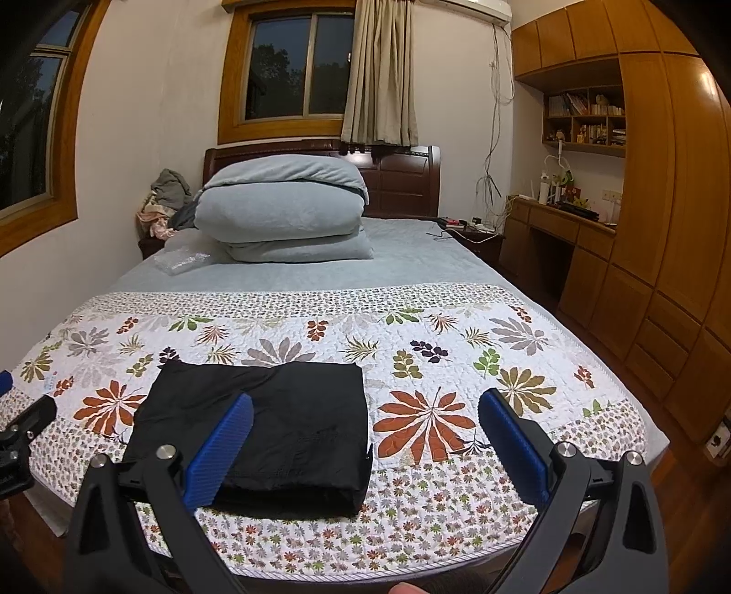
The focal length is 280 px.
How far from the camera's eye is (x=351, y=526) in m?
0.269

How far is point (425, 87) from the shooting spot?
1.642m

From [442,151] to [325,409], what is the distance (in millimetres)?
2202

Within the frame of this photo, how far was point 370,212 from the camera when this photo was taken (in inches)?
77.14

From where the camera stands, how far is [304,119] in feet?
5.705

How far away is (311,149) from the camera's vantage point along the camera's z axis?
1.784m

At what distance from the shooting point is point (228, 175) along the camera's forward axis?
97.7 cm

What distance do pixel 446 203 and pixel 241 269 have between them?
173.8cm

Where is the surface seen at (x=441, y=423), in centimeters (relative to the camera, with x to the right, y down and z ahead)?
(12.2, 18.1, 41.6)

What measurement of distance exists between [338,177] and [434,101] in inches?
56.22

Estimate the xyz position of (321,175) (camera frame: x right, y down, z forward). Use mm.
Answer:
(-181, -567, 1062)

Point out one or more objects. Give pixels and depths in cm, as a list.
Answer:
- wooden headboard [401, 183]: 192.6 cm
- pants [274, 420]: 33.3 cm
- quilt [457, 356]: 57.7 cm

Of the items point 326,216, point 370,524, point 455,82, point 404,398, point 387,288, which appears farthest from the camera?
point 455,82

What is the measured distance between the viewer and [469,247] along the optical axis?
191.9 centimetres

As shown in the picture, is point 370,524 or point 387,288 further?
point 387,288

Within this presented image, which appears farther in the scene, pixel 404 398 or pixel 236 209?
pixel 236 209

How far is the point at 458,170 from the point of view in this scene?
200.5 centimetres

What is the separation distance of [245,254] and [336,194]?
454 mm
